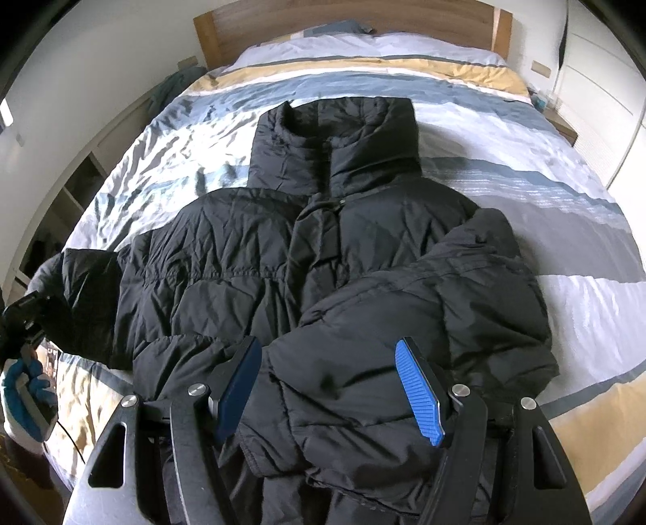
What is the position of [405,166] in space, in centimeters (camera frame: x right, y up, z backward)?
(11.6, 16.1, -33.4)

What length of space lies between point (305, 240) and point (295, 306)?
0.249ft

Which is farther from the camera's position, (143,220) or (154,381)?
(143,220)

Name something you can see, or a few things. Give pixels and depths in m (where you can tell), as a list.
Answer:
- wooden headboard (343, 15)
- large black puffer jacket (291, 258): 0.279 m

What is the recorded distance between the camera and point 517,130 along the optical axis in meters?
0.47

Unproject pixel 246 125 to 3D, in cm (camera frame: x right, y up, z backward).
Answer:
(-21.7, 39.5, -54.7)

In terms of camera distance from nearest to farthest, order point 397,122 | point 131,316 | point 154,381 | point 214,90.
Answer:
point 154,381
point 131,316
point 397,122
point 214,90

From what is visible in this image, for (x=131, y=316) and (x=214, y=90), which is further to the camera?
(x=214, y=90)

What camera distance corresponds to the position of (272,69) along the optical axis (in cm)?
82.5

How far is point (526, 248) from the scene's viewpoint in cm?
29.0

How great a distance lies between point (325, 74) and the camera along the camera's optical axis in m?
0.72

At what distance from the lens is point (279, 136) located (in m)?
0.35

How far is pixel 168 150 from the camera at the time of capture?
1.823 ft

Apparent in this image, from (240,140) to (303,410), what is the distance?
57.7 cm

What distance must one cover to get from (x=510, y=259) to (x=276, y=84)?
3.072ft

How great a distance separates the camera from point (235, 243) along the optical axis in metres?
0.29

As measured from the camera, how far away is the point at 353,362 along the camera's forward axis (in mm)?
171

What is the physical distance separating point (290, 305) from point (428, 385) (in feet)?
0.66
